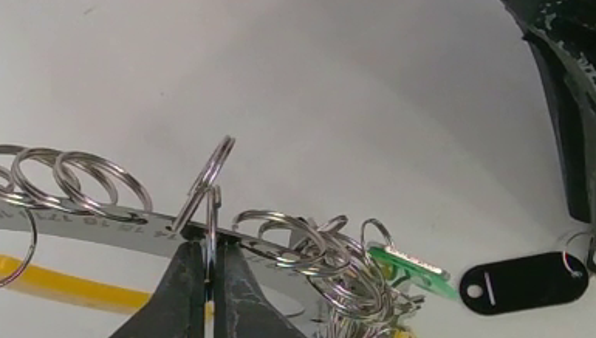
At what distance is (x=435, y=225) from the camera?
1.006 ft

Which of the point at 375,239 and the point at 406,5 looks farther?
the point at 406,5

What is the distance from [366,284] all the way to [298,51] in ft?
0.77

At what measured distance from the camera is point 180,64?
0.41 meters

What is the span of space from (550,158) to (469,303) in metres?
0.08

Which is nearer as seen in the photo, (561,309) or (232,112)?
(561,309)

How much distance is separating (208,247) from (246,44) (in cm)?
27.9

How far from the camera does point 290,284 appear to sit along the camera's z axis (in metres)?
0.16

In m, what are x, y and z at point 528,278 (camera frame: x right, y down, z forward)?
(0.092, 0.045, 0.282)

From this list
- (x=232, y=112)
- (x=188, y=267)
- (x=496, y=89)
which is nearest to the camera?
(x=188, y=267)

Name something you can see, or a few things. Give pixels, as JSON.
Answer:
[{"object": "yellow band", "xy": [51, 282]}, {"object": "keyring", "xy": [71, 180]}, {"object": "green tag", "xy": [407, 265]}]

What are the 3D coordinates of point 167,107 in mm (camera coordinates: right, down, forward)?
(-78, -36, 393)

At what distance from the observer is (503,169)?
0.31 metres

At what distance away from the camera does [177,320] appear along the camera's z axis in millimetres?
96

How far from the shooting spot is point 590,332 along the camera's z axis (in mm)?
267

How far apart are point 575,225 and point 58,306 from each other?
0.25 meters

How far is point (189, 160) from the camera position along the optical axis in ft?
1.21

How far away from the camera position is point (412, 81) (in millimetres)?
351
